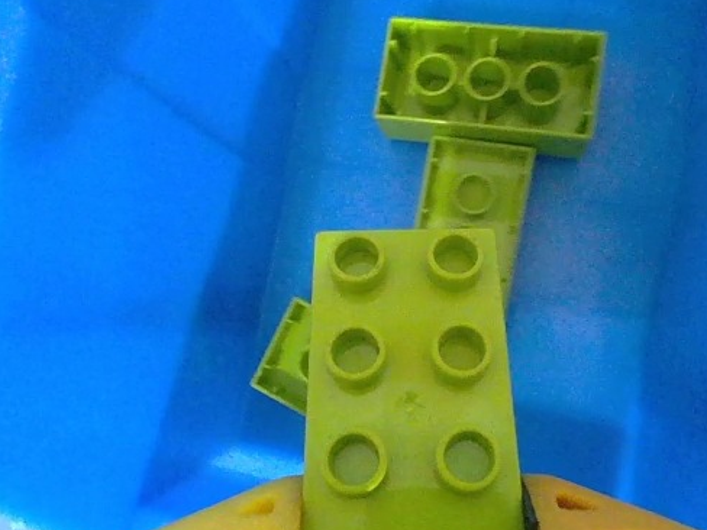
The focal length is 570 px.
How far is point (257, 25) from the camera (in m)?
0.163
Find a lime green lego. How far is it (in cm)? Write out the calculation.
Location: (477, 181)
Endpoints: (419, 207), (520, 225)
Apparent size = √((520 - 419)² + (225 - 207)²) = 103 px
Real size ≈ 3.2 cm
Distance from the camera = focal length × real size / apparent size = 570 × 3.2 / 103 = 17.7 cm
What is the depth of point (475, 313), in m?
0.091
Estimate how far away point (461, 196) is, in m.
0.177
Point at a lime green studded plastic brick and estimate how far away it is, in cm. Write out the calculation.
Location: (516, 84)
Endpoints: (382, 73), (596, 95)
Apparent size = √((596 - 382)² + (95 - 73)²) = 215 px
Real size ≈ 6.5 cm
Distance from the camera = focal length × real size / apparent size = 570 × 6.5 / 215 = 17.2 cm
